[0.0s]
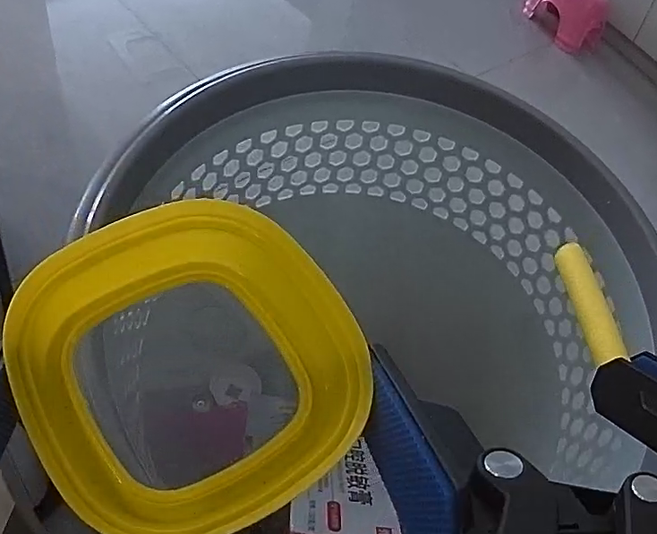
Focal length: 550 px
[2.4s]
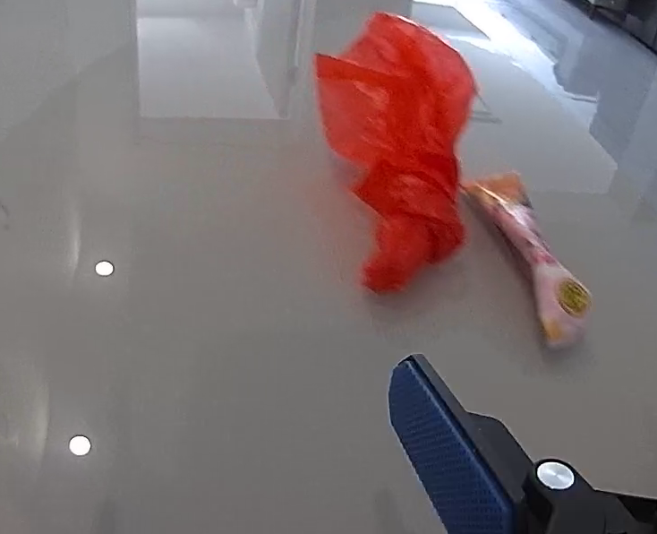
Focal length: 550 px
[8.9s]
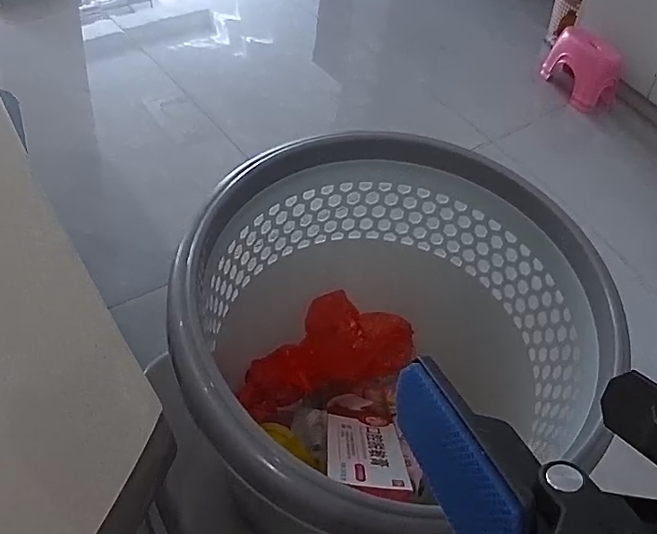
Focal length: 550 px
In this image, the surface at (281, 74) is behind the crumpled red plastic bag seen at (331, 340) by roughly 52.6 in.
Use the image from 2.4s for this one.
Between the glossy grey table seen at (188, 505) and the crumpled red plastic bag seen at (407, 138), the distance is 8.0 in.
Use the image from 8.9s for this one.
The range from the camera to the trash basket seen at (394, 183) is 15.5 in.
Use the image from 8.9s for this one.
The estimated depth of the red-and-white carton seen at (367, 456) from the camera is 13.7 in.
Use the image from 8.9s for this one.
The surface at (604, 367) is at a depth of 11.4 in.
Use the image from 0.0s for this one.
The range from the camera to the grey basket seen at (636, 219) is 9.4 in.
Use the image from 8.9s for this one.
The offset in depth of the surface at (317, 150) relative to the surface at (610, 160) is -56.8 in.
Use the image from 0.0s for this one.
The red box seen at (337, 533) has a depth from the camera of 8.9 in.
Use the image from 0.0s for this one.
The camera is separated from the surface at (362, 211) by 13.0 in.
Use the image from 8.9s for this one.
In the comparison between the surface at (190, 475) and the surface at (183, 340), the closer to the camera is the surface at (183, 340).
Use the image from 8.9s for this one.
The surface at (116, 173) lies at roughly 53.3 in from the camera.
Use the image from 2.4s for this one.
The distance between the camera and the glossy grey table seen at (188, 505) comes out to 7.2 in.
